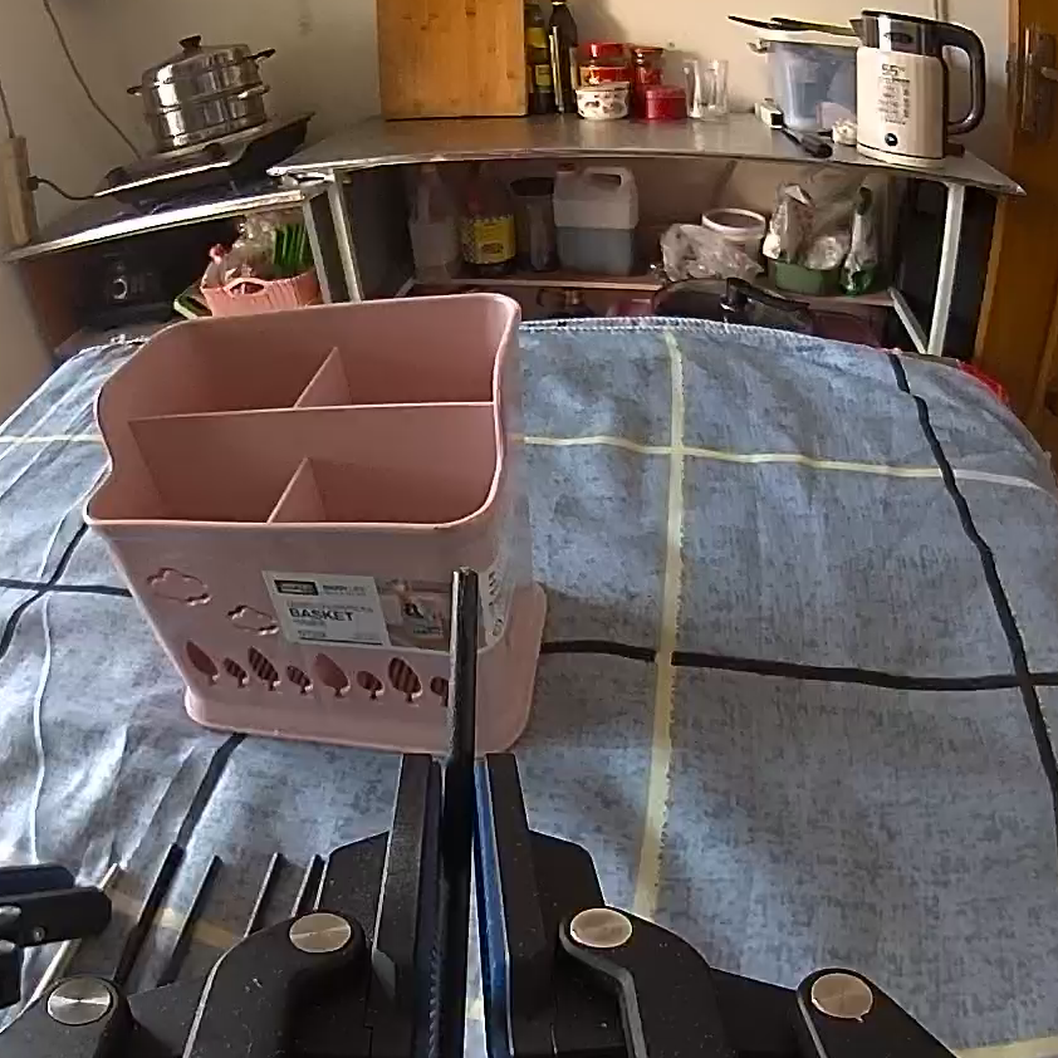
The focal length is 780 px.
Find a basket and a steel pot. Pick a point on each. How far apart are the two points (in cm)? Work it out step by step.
Basket: at (327, 597), depth ≈ 24.8 cm
Steel pot: at (201, 93), depth ≈ 117.8 cm
Gap in the image plane ≈ 101.1 cm
Depth gap = 117.8 - 24.8 = 93.0 cm
Straight-line distance = √(gap in the image plane² + depth gap²) = √(101.1² + 93.0²) = 137.4 cm
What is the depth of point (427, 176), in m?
1.381
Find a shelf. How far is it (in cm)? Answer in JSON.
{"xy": [643, 143], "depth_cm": 103.0}
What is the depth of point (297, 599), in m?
0.252
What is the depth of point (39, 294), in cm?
141.7
